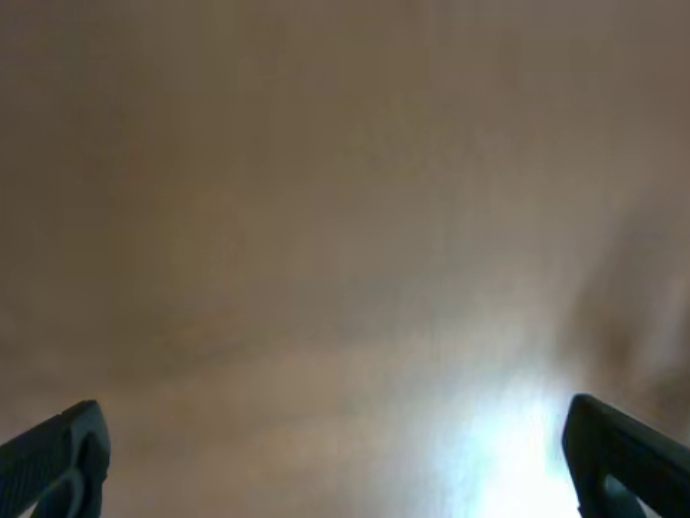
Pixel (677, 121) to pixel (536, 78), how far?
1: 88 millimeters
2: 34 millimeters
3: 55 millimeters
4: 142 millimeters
4: 142 millimeters
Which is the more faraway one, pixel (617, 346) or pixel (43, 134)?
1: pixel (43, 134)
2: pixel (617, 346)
2: pixel (617, 346)
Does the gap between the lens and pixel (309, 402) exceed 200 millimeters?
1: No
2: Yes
2: Yes
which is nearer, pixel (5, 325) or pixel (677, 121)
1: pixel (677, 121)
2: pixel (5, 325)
2: pixel (5, 325)
